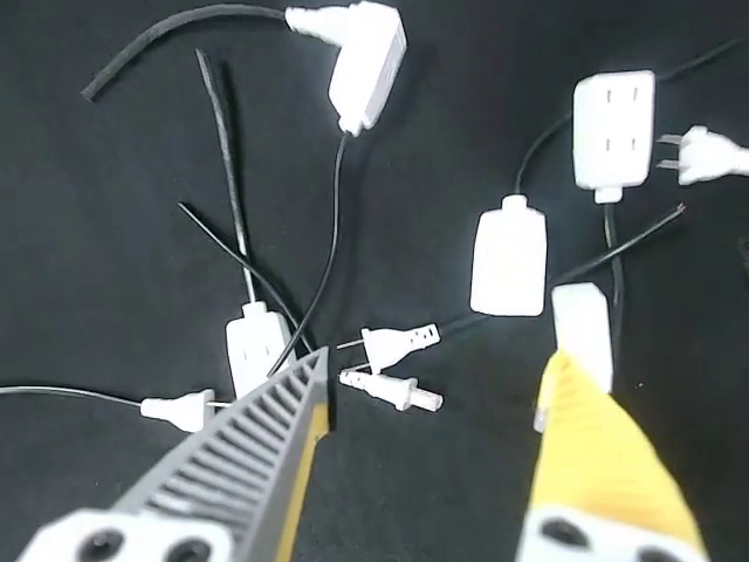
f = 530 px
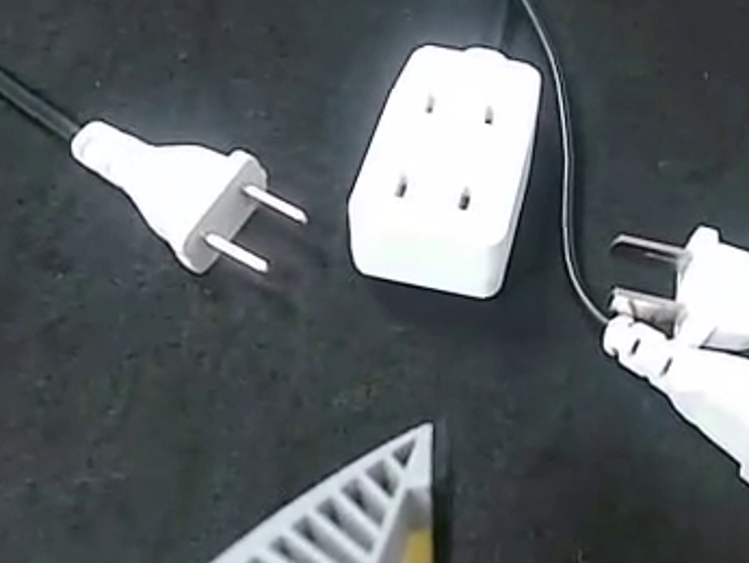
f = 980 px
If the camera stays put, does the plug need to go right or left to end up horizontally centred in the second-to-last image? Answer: left
